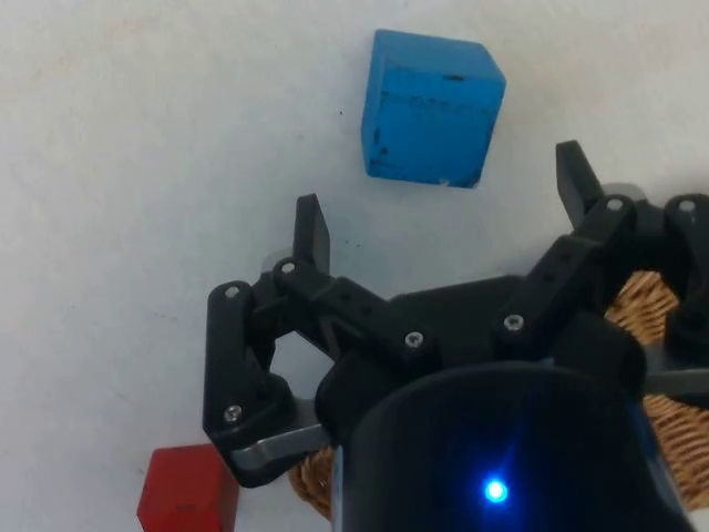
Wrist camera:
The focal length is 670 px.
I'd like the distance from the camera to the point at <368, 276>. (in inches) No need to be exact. about 15 inches
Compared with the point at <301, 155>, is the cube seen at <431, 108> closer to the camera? yes
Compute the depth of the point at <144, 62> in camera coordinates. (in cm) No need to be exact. about 31 centimetres
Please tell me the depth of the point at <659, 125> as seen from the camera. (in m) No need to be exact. about 0.33 metres
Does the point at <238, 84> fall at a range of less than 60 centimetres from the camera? yes
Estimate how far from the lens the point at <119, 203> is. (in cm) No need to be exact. about 35 centimetres
